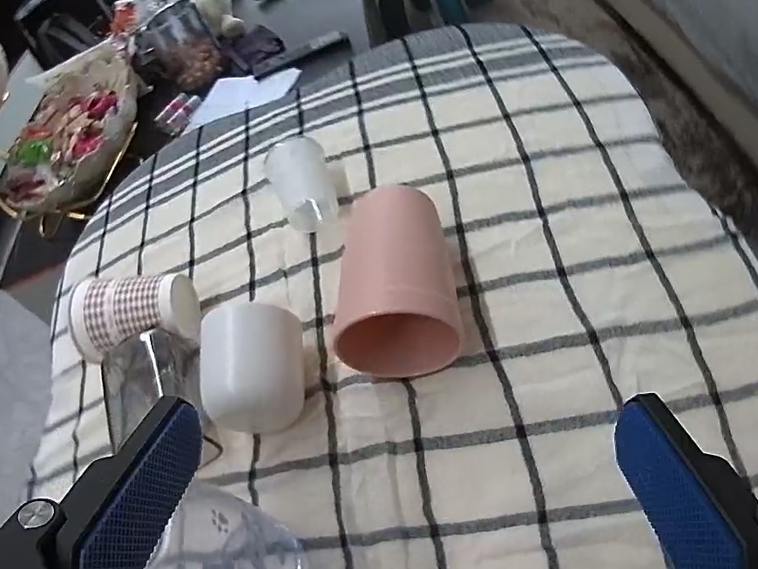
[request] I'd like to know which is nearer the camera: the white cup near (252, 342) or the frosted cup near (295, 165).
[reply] Should be the white cup.
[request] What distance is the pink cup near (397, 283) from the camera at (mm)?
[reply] Looks like 287 millimetres.
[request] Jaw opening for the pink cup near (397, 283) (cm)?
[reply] 6.4 centimetres wide.
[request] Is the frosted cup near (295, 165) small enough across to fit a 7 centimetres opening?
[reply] yes
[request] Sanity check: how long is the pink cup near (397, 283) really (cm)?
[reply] It's 12.1 centimetres long.
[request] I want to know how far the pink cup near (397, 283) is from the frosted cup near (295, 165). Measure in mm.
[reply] Just about 172 millimetres.
